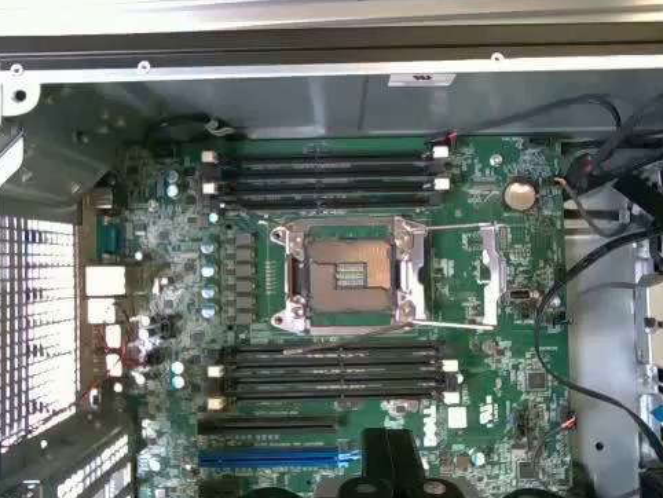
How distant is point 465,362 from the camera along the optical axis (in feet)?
1.166

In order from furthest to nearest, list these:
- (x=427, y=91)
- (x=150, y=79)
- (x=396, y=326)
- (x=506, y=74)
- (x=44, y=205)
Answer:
1. (x=396, y=326)
2. (x=44, y=205)
3. (x=427, y=91)
4. (x=506, y=74)
5. (x=150, y=79)

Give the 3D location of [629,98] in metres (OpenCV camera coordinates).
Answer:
(0.153, -0.077, 0.271)

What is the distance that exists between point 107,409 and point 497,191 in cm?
29.1

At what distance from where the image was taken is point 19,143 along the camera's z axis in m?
0.228

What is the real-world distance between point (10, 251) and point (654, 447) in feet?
1.280

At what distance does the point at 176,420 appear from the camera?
0.359 meters

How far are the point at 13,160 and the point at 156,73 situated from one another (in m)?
0.074

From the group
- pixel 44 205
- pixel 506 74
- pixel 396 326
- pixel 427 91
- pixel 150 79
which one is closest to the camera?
pixel 150 79

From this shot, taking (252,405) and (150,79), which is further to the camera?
(252,405)

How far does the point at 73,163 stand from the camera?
10.92 inches

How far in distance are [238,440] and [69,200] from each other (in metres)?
0.184

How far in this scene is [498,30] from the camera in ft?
0.686

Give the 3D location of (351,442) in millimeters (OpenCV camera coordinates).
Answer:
(13, 127, 356)

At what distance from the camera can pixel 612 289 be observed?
0.366 m

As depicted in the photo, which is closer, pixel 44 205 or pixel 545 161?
pixel 44 205

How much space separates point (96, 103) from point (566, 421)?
1.099 feet

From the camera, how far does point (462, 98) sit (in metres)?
0.280

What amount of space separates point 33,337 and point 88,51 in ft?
0.496

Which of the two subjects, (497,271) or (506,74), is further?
(497,271)

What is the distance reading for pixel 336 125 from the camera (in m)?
0.335

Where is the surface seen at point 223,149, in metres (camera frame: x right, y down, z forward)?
(-0.072, -0.066, 0.362)

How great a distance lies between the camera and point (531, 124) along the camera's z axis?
1.097 feet
